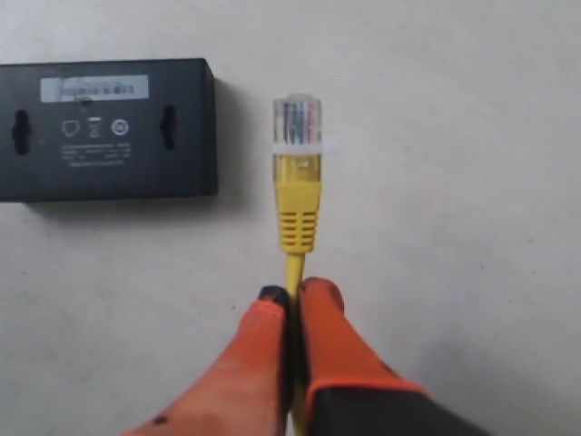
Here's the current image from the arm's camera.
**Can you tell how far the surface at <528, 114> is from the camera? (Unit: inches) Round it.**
about 8 inches

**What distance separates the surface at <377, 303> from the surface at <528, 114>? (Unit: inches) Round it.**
about 4 inches

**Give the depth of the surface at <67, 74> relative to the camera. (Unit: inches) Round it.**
about 7 inches

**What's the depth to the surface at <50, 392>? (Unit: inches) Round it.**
about 7 inches

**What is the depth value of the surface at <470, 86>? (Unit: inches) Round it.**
about 8 inches

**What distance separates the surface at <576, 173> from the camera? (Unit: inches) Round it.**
about 8 inches

